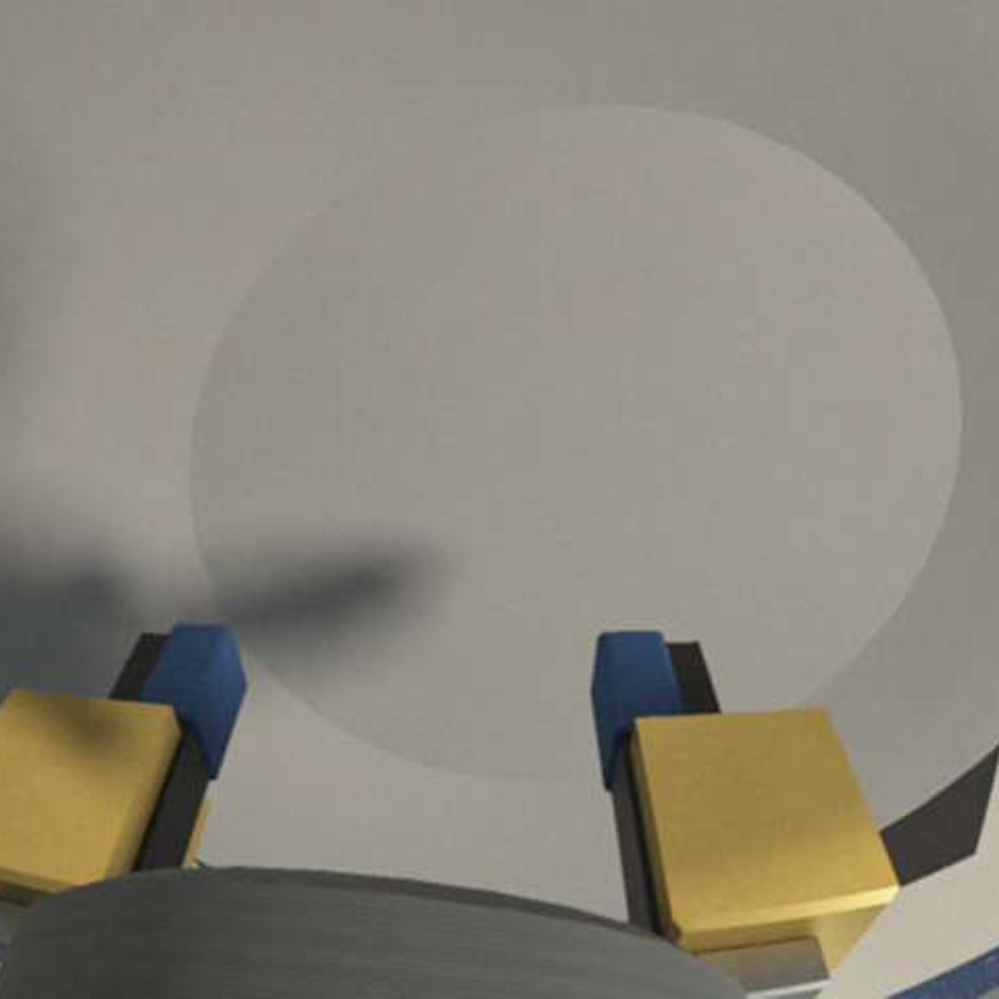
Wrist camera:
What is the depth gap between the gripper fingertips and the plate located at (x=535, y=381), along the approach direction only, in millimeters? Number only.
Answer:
38
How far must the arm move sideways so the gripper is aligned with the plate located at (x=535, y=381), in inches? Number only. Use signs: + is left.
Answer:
-0.7
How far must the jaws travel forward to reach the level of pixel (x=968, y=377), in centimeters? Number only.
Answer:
4.1
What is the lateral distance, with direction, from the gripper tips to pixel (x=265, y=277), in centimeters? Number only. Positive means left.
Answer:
2.4
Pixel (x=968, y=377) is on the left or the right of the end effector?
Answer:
right
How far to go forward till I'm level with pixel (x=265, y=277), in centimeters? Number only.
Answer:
3.5
